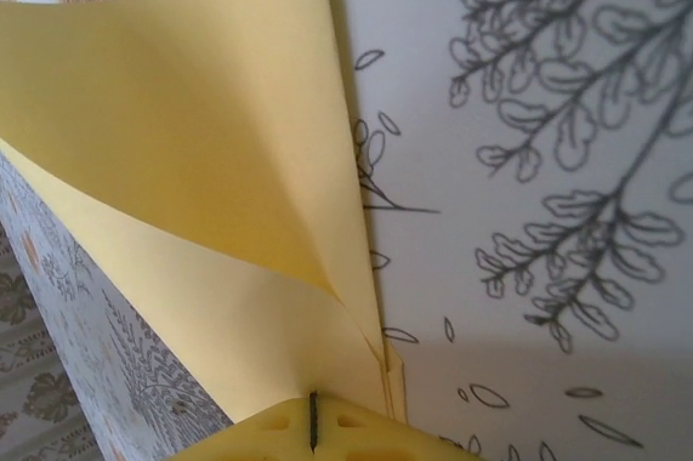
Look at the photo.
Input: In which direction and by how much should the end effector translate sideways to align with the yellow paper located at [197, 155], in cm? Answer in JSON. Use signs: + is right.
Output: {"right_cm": -1.8}
